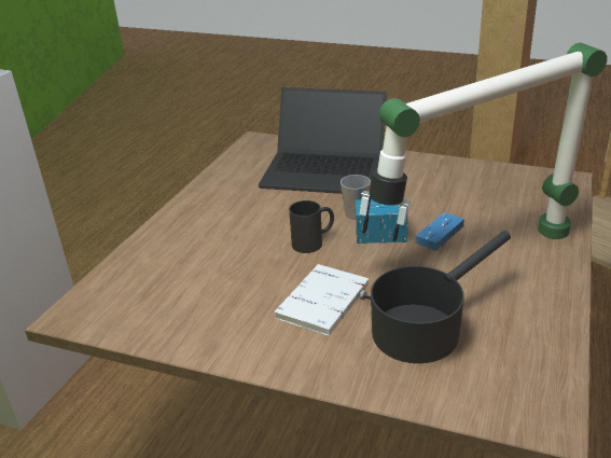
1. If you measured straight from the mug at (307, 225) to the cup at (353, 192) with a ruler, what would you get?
roughly 17 centimetres
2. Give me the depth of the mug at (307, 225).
Approximately 144 centimetres.
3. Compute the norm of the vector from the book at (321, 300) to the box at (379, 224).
About 26 centimetres, straight-line.
